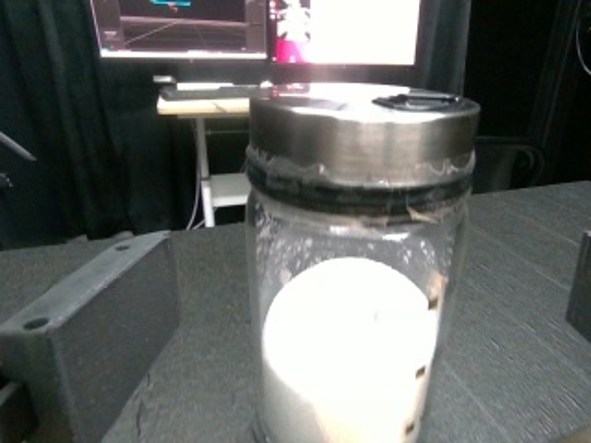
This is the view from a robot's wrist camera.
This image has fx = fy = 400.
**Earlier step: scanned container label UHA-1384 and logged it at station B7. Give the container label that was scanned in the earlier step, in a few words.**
UHA-1384

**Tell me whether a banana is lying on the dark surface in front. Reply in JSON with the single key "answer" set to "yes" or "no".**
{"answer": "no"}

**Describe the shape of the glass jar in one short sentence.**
The jar is cylindrical.

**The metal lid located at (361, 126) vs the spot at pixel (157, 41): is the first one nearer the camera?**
yep

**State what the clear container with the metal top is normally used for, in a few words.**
storing dry goods

